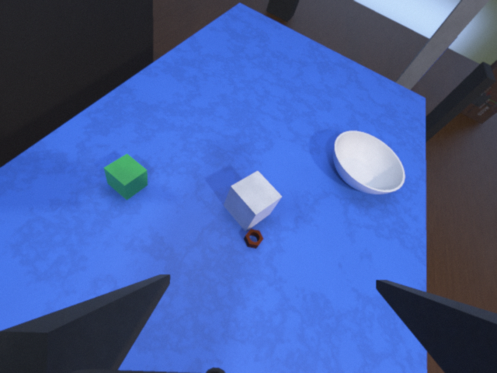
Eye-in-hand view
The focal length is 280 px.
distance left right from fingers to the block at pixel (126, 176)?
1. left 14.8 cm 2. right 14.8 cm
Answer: 1
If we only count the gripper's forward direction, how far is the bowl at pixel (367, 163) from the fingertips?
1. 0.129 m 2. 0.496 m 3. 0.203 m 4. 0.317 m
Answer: 4
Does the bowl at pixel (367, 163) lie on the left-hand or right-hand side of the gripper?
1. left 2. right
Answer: 2
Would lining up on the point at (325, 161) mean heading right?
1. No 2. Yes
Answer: 2
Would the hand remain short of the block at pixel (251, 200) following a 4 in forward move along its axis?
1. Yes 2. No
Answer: 1
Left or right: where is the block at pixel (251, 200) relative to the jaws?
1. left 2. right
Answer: 1
